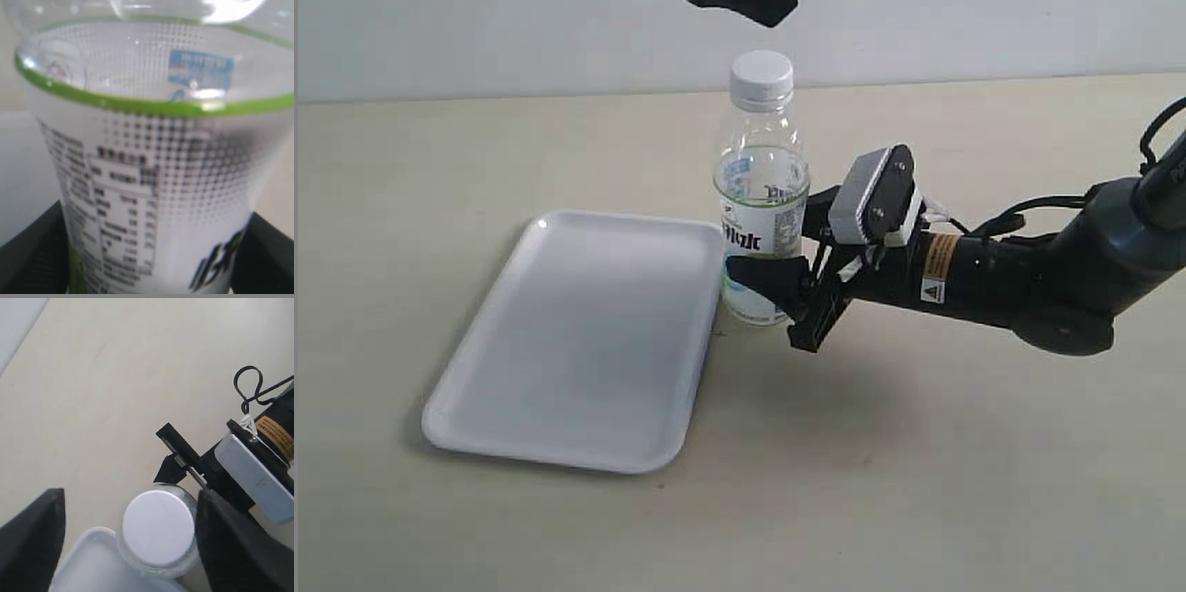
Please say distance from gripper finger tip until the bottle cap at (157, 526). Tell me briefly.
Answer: 4.8 cm, roughly.
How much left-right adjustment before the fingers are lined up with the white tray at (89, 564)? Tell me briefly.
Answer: 5.2 cm to the left to line up with the white tray at (89, 564).
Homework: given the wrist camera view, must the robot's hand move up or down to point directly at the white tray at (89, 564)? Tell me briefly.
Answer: That's a move down.
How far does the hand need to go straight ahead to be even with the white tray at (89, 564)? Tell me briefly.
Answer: 19.1 cm ahead.
